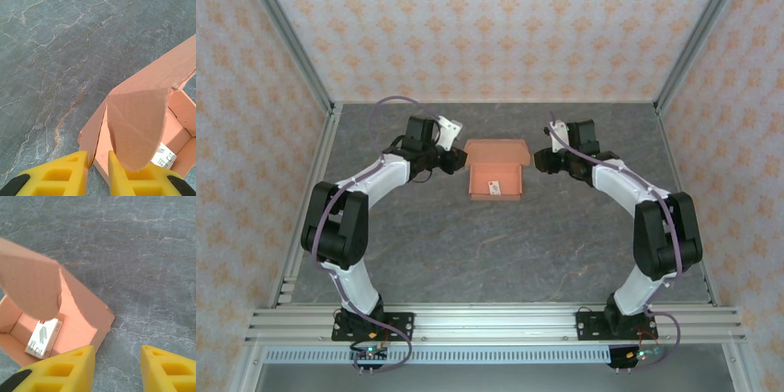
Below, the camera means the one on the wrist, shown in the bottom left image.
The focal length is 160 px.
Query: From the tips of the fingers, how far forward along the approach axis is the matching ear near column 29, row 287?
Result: 0.7cm
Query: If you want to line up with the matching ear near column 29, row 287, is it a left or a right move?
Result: Left
